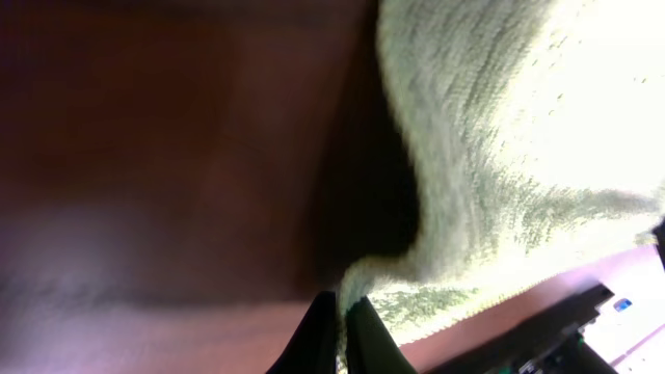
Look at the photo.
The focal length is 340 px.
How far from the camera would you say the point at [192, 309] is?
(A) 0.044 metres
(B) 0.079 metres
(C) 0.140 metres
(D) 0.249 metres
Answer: B
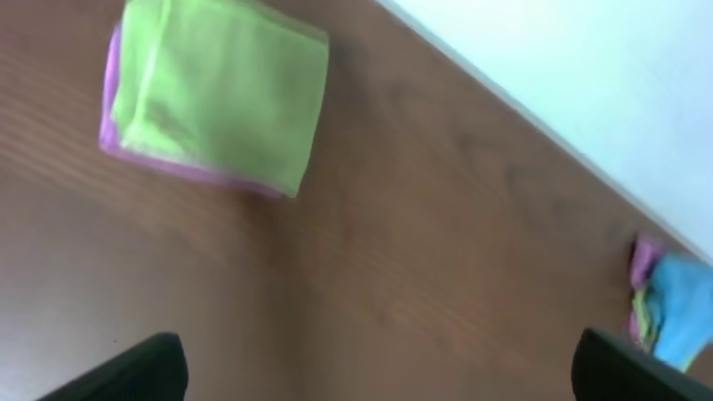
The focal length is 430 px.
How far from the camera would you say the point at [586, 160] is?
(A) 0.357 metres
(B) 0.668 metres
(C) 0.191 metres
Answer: B
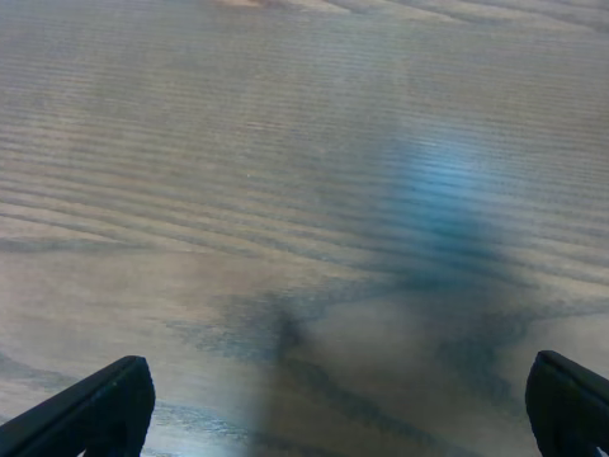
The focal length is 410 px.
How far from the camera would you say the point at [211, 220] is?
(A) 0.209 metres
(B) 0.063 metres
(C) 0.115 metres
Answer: A
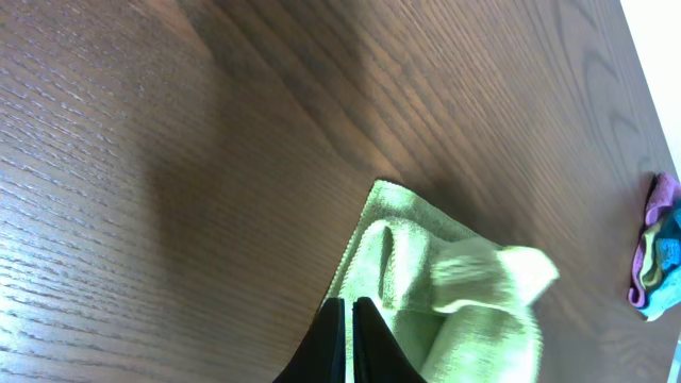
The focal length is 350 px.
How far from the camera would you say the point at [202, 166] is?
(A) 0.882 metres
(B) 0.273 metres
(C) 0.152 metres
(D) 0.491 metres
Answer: C
